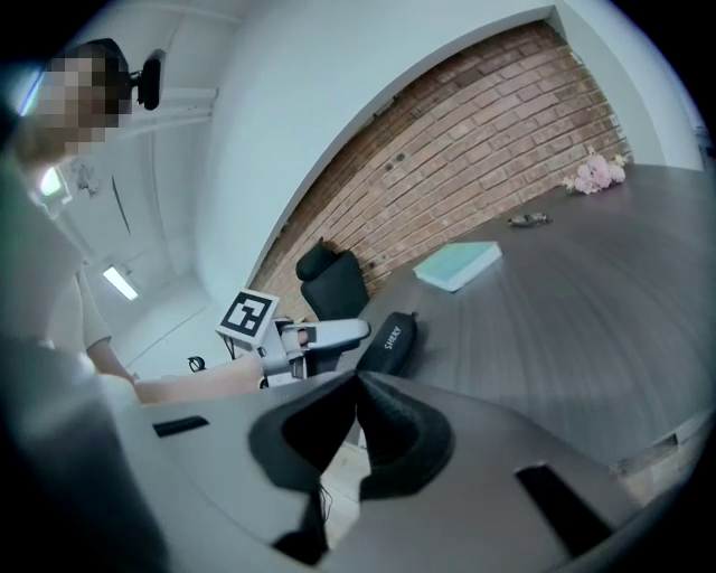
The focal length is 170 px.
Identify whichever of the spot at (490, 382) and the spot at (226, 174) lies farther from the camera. the spot at (226, 174)
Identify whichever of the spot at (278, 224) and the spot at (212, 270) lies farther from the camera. the spot at (212, 270)
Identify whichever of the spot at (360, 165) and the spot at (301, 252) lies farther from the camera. the spot at (301, 252)
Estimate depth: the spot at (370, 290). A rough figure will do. ~1074 mm
